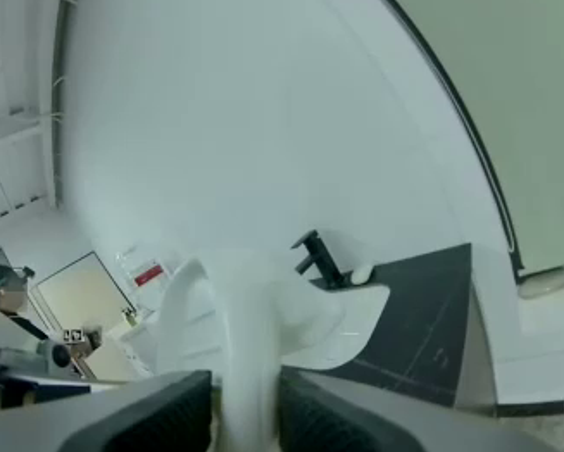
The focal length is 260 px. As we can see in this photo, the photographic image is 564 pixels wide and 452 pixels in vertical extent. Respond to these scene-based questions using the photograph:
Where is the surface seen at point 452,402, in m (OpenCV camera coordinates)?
(0.230, 0.224, 0.274)

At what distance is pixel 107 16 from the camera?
2.952 ft

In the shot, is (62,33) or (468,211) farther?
(62,33)

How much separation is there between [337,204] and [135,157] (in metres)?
1.13

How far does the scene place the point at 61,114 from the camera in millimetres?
1648

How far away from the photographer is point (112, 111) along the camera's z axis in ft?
3.95

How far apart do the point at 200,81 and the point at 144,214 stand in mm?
999

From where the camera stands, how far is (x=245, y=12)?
62.4 cm

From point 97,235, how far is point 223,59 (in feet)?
8.44

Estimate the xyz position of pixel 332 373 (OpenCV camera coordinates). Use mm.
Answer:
(100, 275, 450)

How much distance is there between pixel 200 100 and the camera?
85.3 cm

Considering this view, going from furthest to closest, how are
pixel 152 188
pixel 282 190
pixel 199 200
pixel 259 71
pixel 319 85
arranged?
pixel 152 188
pixel 199 200
pixel 282 190
pixel 259 71
pixel 319 85

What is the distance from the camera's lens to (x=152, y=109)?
1.02 meters

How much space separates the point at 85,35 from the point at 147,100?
2.451ft

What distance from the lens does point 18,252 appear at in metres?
2.36

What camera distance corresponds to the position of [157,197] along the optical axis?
4.287 feet

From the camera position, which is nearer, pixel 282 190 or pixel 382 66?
pixel 382 66

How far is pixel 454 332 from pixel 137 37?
1.41m

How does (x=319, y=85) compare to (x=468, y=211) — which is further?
(x=319, y=85)

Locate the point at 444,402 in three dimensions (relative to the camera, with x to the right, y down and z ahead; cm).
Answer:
(22.2, 22.8, 28.1)

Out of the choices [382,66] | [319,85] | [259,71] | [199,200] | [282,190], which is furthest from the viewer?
[199,200]

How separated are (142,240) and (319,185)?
147.0 centimetres

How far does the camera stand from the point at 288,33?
1.971ft
